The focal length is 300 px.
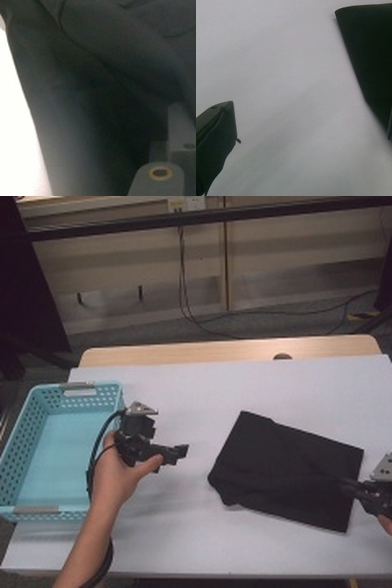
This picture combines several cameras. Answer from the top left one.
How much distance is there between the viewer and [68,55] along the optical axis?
191mm

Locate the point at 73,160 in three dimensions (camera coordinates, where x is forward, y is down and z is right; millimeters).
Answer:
(144, 29, -10)

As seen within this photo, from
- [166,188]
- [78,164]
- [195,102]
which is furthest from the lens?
[78,164]

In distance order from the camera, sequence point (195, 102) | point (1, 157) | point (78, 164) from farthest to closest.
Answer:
point (1, 157) → point (78, 164) → point (195, 102)

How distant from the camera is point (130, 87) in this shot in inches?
6.48

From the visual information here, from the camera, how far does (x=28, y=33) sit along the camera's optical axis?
0.206 metres

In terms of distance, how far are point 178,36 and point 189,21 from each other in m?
0.017

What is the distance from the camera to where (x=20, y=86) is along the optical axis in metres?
0.208

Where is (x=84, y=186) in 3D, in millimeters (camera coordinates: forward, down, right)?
(132, 38, -5)

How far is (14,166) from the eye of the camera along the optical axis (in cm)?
17.8

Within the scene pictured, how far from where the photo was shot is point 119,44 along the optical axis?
0.476 feet

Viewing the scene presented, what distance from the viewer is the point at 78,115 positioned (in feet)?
0.542

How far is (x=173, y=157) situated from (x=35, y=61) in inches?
5.28

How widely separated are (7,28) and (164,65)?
0.421 ft

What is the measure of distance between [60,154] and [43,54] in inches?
2.72

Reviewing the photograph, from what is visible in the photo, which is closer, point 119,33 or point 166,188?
point 166,188

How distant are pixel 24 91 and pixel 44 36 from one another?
0.038 meters

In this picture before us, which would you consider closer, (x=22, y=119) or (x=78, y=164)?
(x=78, y=164)

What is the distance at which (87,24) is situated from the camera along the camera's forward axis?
163mm

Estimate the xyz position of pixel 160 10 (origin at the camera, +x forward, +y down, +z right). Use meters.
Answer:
(0.209, -0.062, 0.044)

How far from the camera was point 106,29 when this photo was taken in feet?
0.499

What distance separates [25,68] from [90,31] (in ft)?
0.180

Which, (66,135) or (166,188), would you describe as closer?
(166,188)
